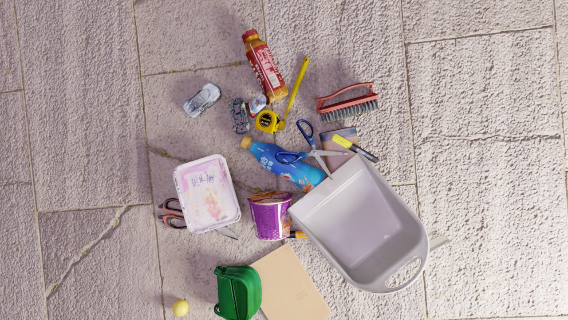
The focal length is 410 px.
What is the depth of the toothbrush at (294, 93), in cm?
99.8
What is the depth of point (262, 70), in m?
0.956
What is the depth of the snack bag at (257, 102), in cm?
98.0
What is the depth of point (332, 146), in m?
0.967
